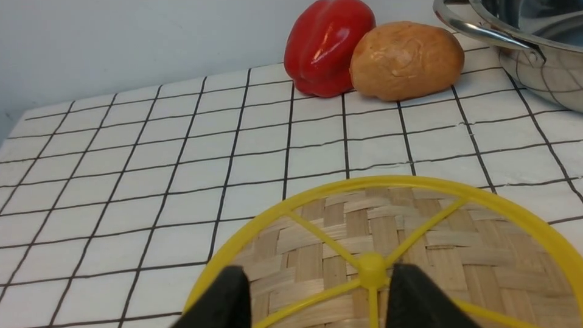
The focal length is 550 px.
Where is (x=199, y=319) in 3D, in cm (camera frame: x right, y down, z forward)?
(-1.5, 2.5, 9.1)

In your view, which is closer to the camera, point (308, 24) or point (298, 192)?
point (298, 192)

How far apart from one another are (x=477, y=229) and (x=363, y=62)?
19.2cm

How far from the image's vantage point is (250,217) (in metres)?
0.390

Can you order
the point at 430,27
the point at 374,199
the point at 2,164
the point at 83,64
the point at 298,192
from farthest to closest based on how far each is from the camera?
the point at 83,64, the point at 2,164, the point at 430,27, the point at 298,192, the point at 374,199

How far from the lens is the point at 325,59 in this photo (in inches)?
18.73

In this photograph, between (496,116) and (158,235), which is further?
(496,116)

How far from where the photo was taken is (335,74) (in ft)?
1.595

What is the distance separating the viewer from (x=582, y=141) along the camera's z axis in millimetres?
392

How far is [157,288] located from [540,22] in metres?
0.413

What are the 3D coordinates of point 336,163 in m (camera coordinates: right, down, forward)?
(0.035, 0.000, 0.424)

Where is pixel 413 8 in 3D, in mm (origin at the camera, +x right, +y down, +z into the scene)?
(124, -158, 559)

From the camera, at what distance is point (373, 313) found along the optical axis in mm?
287

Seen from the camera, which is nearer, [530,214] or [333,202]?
[530,214]

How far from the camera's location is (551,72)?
0.389m

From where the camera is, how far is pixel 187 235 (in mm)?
387

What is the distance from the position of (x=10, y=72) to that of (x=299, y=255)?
41.7cm

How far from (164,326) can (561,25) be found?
1.426 ft

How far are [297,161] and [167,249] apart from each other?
0.123 meters

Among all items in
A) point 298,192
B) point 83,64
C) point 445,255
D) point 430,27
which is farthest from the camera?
point 83,64

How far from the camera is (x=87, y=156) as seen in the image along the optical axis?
1.638 ft

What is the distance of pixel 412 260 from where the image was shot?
1.011ft

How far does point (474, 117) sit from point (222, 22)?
270mm
